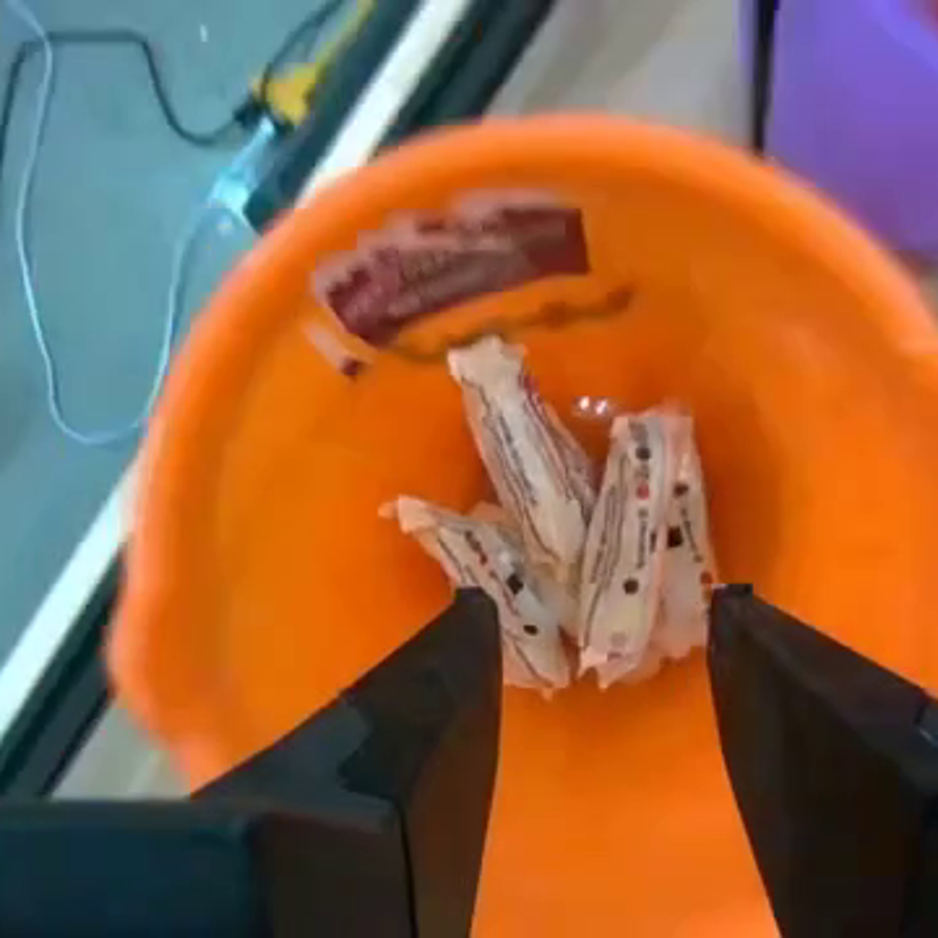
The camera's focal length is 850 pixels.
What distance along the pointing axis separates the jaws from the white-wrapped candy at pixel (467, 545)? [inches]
5.4 in.
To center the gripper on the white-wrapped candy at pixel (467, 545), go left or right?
Left.
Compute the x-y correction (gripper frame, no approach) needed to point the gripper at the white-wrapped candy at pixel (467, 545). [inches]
Left by 1.2 in and down by 2.0 in.
